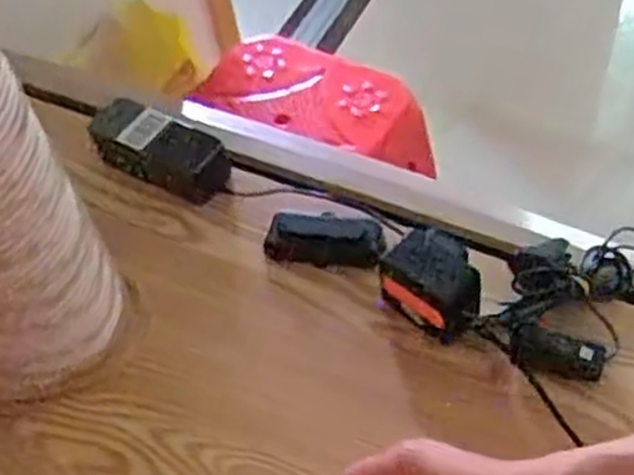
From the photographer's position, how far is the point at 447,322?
0.73 metres

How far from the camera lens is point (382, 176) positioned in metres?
0.87

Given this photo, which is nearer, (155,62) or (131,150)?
(131,150)

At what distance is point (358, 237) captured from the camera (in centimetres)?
81.6

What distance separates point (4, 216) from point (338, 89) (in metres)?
0.66

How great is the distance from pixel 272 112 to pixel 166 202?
14.46 inches

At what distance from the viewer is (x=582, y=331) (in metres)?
0.73

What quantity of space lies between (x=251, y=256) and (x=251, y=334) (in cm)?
9.2

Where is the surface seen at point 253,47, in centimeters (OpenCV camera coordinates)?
(-8.4, -26.5, 127.7)

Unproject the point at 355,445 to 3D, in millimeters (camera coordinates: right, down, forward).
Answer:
(31, 168, 707)

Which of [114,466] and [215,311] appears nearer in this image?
[114,466]

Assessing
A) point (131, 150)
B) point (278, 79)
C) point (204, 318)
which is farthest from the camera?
point (278, 79)

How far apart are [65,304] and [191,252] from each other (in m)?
0.16

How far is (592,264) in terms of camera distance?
0.78 meters

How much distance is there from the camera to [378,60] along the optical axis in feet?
8.67

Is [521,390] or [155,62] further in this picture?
[155,62]

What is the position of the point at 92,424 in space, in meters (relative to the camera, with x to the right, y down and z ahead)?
(-0.179, 0.153, 0.741)

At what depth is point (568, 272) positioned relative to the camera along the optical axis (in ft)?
2.53

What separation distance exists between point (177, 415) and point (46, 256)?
166 millimetres

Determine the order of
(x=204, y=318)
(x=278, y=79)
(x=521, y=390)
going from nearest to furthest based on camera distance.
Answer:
1. (x=521, y=390)
2. (x=204, y=318)
3. (x=278, y=79)

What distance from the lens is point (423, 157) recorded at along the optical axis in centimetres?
121.5

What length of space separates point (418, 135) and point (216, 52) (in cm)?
55.3

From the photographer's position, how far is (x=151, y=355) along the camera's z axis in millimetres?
775
